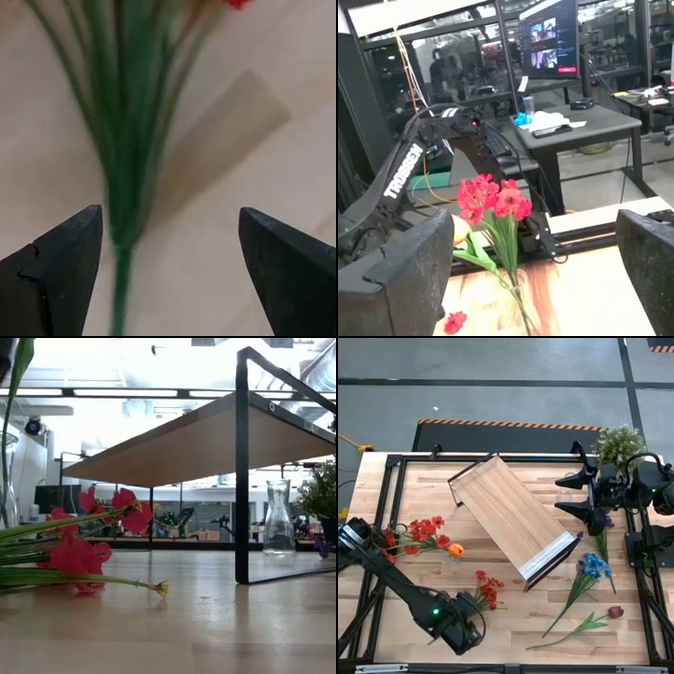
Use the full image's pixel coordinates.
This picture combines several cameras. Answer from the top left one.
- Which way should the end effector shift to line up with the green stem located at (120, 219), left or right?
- Should be left.
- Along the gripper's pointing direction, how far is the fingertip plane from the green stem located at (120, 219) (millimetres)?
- Estimated 21 millimetres.
